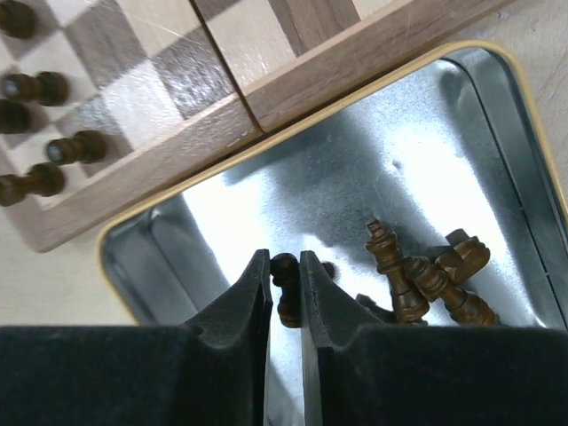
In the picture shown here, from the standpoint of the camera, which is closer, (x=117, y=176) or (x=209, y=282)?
(x=117, y=176)

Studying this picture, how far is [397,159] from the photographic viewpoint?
189 mm

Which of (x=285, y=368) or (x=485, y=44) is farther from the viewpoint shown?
(x=285, y=368)

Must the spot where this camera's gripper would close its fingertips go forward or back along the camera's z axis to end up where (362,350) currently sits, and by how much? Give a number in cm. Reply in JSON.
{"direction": "back", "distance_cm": 11.1}

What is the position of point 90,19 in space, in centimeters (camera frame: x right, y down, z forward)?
(-8.5, -8.5, 17.1)

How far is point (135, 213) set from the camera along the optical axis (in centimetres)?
15.9

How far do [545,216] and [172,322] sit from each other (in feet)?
0.623

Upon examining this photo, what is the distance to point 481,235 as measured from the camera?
0.633 ft

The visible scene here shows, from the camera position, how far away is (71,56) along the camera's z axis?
0.176 m

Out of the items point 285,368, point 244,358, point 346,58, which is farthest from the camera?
point 285,368

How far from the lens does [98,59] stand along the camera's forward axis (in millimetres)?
175

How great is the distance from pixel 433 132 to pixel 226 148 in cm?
9.8

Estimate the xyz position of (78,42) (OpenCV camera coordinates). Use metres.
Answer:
(-0.092, -0.077, 0.174)

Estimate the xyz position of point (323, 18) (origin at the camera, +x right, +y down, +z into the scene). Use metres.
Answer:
(0.016, -0.079, 0.157)

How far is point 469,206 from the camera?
19.0 centimetres

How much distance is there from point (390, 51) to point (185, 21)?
8.7 centimetres

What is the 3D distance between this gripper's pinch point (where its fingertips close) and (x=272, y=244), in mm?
63

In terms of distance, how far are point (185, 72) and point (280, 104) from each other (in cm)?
4.4

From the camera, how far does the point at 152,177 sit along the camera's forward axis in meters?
0.187

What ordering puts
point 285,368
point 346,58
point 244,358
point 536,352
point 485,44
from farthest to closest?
point 285,368 > point 346,58 > point 485,44 > point 244,358 > point 536,352

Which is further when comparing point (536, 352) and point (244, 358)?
point (244, 358)

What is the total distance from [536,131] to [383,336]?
0.128 meters

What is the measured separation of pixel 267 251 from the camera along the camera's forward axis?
14.2 centimetres

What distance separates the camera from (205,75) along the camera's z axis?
170mm

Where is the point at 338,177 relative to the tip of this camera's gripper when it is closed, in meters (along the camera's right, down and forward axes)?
(0.027, -0.036, 0.046)

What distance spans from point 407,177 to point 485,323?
0.263 ft

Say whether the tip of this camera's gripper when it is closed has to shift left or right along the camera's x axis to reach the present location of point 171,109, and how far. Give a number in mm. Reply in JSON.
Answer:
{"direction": "left", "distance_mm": 52}
